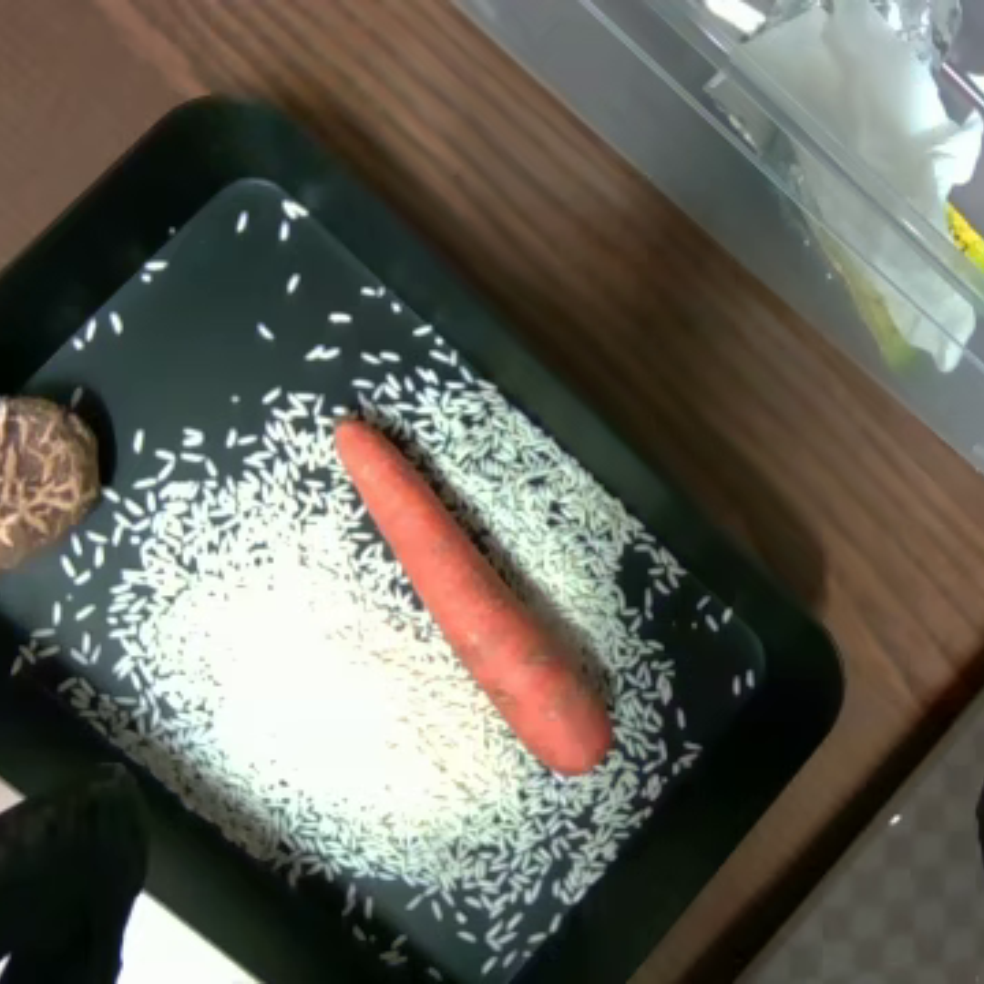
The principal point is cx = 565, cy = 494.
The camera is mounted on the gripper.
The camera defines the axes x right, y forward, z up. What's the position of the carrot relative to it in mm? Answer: [-14, 276, -51]
